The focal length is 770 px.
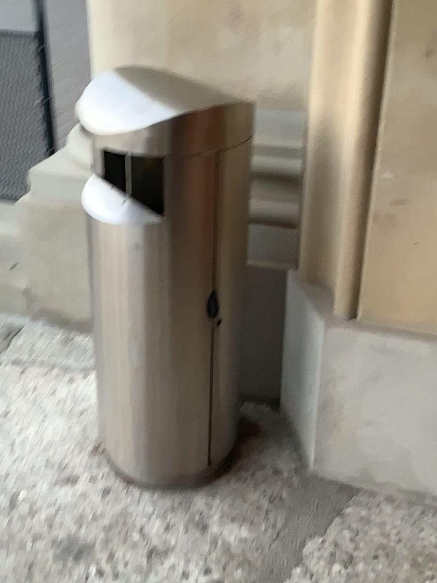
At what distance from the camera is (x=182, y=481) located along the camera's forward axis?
206 cm

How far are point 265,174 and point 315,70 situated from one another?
0.36 metres

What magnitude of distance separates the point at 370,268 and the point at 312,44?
0.56 meters

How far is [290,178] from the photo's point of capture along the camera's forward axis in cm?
215

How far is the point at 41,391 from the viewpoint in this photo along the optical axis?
2.42m

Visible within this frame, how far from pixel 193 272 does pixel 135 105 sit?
0.39 m

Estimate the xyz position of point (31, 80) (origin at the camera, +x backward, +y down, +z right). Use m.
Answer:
(-2.85, -0.80, -0.71)

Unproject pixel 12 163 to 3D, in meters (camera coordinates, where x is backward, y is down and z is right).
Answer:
(-3.05, -0.52, -0.83)

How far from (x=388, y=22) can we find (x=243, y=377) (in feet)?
3.70

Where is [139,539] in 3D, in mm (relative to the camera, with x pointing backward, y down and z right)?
(-1902, 613, -196)

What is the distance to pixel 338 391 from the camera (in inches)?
78.1

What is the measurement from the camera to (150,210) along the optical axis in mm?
1743

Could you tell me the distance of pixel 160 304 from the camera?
1763 mm

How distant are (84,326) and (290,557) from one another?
3.92ft

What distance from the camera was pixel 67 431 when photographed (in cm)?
225

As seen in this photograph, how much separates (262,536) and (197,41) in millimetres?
1311

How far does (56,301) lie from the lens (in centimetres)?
274

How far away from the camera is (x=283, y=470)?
2.13 metres
